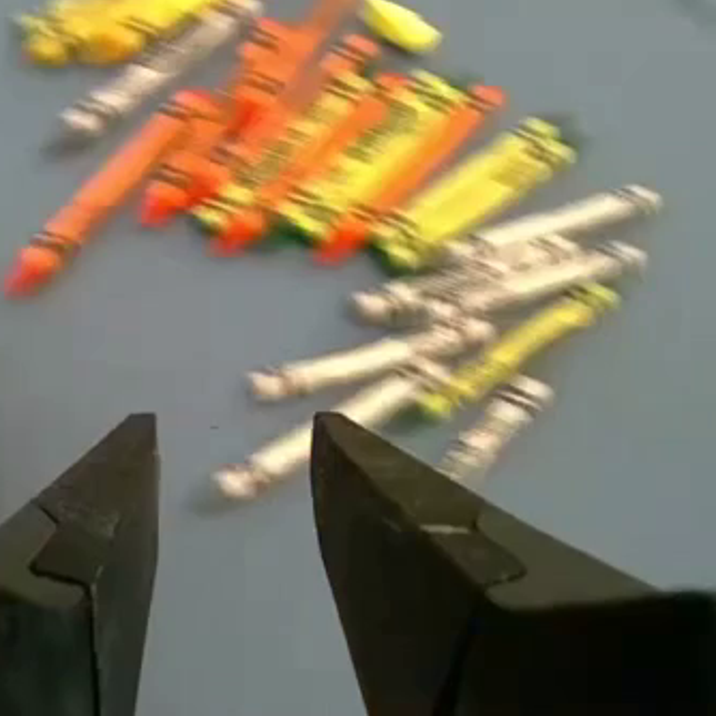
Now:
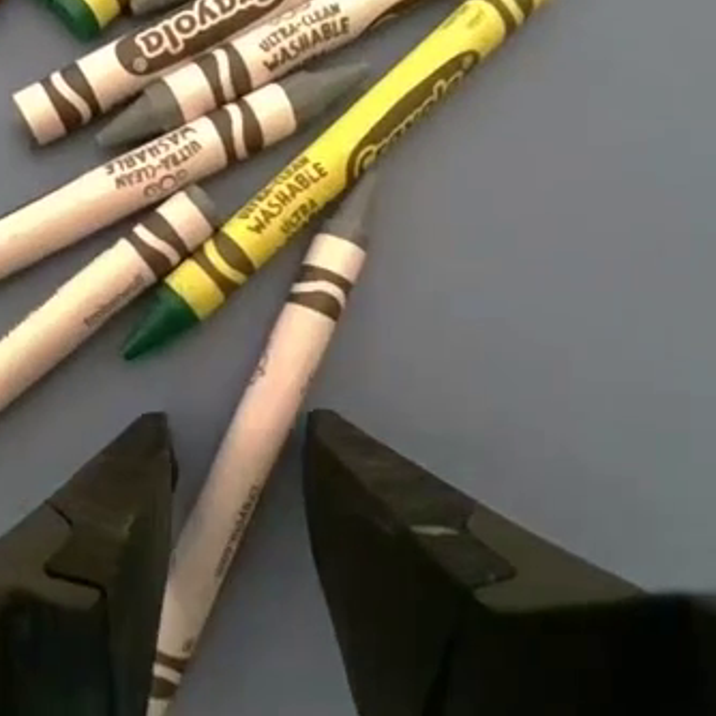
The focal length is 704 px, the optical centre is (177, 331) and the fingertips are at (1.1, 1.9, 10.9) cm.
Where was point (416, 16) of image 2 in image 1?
[548, 301]
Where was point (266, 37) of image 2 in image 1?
[483, 298]
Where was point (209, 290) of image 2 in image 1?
[444, 409]
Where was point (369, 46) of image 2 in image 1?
[528, 313]
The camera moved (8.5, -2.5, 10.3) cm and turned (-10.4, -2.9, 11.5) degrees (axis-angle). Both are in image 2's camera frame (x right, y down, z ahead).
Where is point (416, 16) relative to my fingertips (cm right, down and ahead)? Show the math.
Match in image 1: (548, 301)
Lens distortion: small
Without the rotation = (548, 301) rotated by (10.4, 2.9, -11.5) degrees = (581, 86)
Parallax in x = 581 - 416 = 165 px
Pixels from centre = 581 - 177 = 404 px
Depth = (focal length * move right - pixels from centre * move ahead) / parallax = (704 * 8.5 - 404 * 10.3) / 165 = (5984 - 4161.2) / 165 = 1822.8 / 165 = 11.0 cm
Right of the camera = (x - centre x) * depth / focal length = (416 - 177) * 11.0 / 704 = 3.7 cm
Down from the camera = (y - centre y) * depth / focal length = (16 - 331) * 11.0 / 704 = -4.9 cm
From the fingertips = (right, down, depth) - fingertips = (3.7, -4.9, 11.0) - (1.1, 1.9, 10.9) = (2.6, -6.8, 0.1) cm
Between the fingers? no
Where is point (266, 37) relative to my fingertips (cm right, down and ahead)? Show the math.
Match in image 1: (483, 298)
Lens distortion: small
Without the rotation = (483, 298) rotated by (10.4, 2.9, -11.5) degrees = (511, 97)
Parallax in x = 511 - 266 = 245 px
Pixels from centre = 511 - 177 = 334 px
Depth = (focal length * move right - pixels from centre * move ahead) / parallax = (704 * 8.5 - 334 * 10.3) / 245 = (5984 - 3440.2) / 245 = 2543.8 / 245 = 10.4 cm
Right of the camera = (x - centre x) * depth / focal length = (266 - 177) * 10.4 / 704 = 1.3 cm
Down from the camera = (y - centre y) * depth / focal length = (37 - 331) * 10.4 / 704 = -4.3 cm
From the fingertips = (right, down, depth) - fingertips = (1.3, -4.3, 10.4) - (1.1, 1.9, 10.9) = (0.2, -6.2, -0.5) cm
Between the fingers? no
